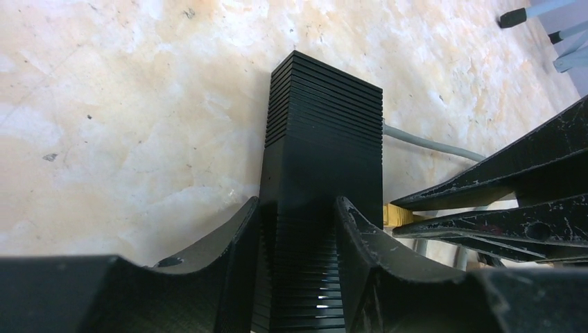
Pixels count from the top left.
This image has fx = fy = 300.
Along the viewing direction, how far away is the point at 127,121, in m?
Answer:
Around 0.136 metres
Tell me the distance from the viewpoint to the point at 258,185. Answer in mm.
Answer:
Around 162 millimetres
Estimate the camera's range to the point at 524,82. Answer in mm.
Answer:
Around 389 millimetres
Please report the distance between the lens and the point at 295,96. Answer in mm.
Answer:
Around 155 millimetres
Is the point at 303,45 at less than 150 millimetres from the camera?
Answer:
Nope
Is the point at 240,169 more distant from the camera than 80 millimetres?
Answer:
Yep
